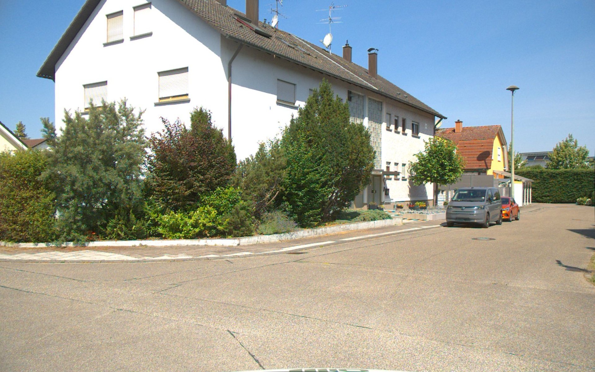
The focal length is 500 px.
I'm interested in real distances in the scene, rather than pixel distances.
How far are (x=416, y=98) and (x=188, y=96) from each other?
79.0 ft

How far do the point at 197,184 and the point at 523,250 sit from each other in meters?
9.33

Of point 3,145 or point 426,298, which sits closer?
point 426,298

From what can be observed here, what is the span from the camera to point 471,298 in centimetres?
731

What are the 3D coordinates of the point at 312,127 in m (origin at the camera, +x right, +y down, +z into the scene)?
(0.37, -1.96, 18.65)

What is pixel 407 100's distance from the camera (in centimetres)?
3161

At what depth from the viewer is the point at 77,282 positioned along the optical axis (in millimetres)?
8628

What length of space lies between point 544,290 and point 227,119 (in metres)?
12.4

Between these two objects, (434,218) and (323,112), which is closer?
(323,112)

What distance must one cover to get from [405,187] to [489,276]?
23.5 m

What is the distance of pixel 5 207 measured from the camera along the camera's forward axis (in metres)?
12.5

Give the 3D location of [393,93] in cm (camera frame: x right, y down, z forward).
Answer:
(574, -540, 3158)

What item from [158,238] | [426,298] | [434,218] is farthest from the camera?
[434,218]

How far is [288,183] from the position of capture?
55.9 feet

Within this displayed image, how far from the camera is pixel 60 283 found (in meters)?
8.48

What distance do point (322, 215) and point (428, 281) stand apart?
10731mm

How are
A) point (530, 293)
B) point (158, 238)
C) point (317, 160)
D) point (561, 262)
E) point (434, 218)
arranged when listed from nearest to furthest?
1. point (530, 293)
2. point (561, 262)
3. point (158, 238)
4. point (317, 160)
5. point (434, 218)

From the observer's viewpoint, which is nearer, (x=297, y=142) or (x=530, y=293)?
(x=530, y=293)

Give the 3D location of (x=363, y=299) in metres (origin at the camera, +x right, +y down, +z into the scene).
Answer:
(0.88, 1.58, 7.14)

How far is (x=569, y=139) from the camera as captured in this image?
74.5 metres

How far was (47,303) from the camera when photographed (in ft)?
22.3

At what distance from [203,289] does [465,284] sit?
431cm

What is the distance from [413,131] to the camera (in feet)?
112
